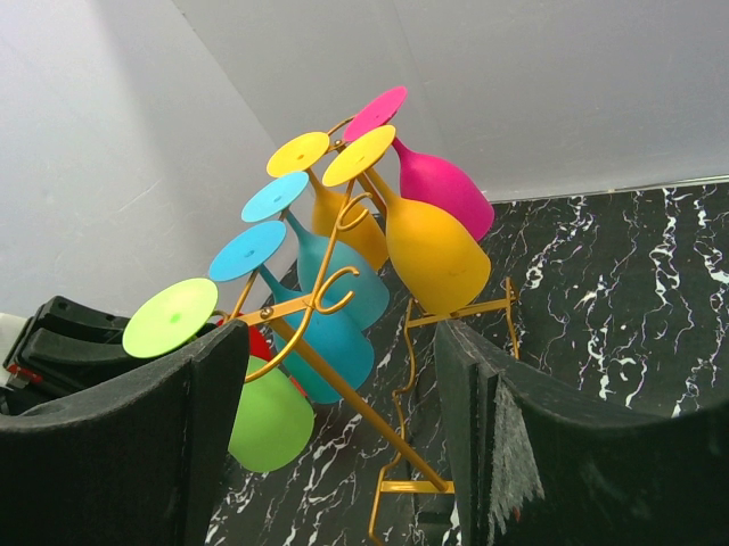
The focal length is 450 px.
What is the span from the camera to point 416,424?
573mm

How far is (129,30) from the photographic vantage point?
784 mm

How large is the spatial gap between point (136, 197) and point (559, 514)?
0.875 m

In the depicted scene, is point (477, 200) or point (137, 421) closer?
point (137, 421)

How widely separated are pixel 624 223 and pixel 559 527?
0.672m

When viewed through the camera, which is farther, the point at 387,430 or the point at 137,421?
the point at 387,430

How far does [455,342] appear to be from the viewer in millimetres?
121

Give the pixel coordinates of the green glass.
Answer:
(269, 423)

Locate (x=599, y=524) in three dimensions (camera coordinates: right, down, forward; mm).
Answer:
(30, 32, 58)

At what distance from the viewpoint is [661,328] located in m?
0.502

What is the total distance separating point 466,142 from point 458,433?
29.37 inches

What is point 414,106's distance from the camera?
2.585 ft

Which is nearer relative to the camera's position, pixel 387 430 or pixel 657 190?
pixel 387 430

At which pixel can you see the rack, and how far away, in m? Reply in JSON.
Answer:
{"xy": [369, 412], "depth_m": 0.364}

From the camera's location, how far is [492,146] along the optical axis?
0.771 meters

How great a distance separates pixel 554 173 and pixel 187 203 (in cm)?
67.7

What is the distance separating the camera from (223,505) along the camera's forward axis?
63.7 centimetres

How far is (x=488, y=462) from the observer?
92mm

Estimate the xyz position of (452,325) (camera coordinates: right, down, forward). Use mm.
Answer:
(26, 14, 133)
